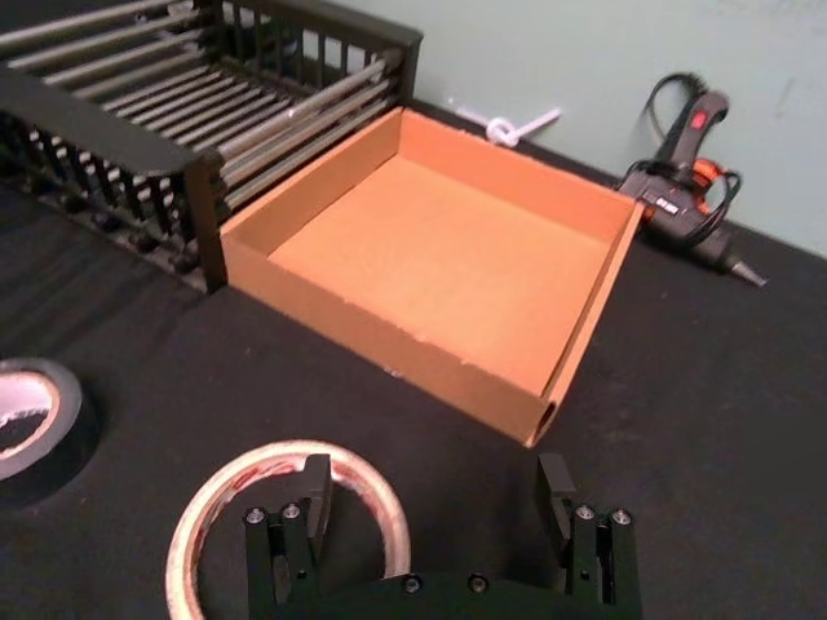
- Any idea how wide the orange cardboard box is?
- 19.9 cm.
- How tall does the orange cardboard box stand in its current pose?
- 3.7 cm.
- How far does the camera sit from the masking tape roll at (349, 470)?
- 22.6 cm.
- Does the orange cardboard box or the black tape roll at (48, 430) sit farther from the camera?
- The orange cardboard box.
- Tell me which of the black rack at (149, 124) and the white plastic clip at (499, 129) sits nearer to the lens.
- The black rack.
